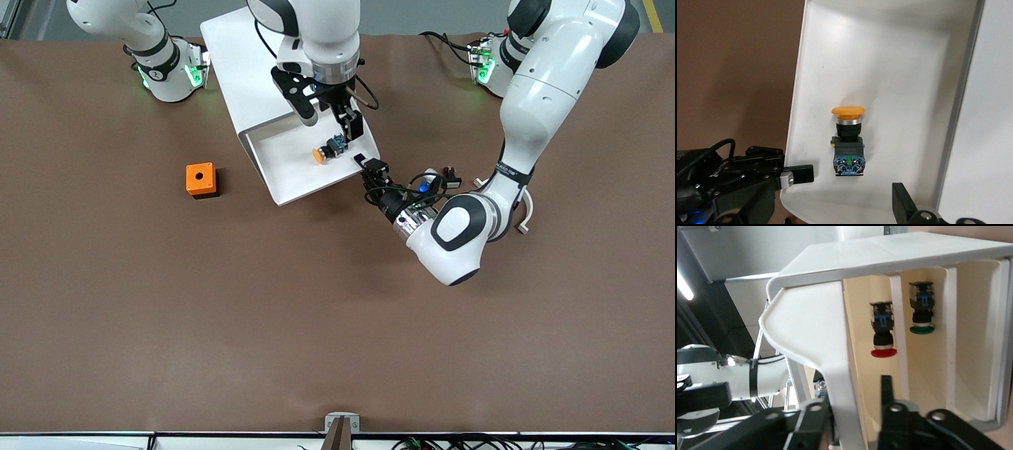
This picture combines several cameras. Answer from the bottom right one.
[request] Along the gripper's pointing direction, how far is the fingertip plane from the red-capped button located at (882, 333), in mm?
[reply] 188 mm.
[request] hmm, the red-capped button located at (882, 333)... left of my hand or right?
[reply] Right.
